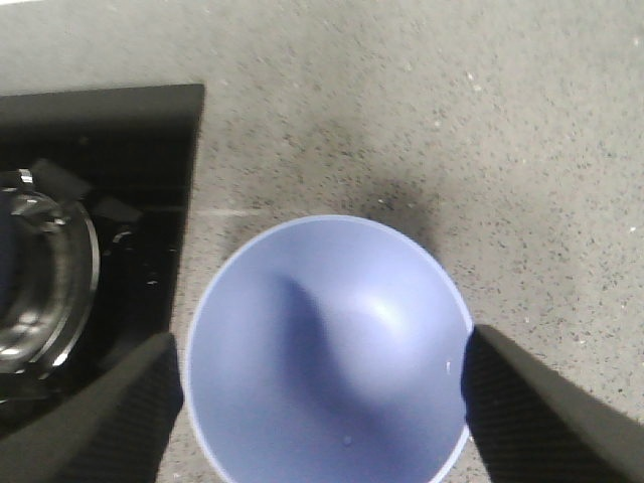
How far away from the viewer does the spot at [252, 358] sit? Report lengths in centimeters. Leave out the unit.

29.9

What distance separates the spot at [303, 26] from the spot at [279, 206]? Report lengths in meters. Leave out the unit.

0.153

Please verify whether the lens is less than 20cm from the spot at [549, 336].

No

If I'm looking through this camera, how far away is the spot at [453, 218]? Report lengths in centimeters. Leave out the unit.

32.3

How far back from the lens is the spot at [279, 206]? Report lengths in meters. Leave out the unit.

0.355

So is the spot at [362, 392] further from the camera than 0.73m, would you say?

No

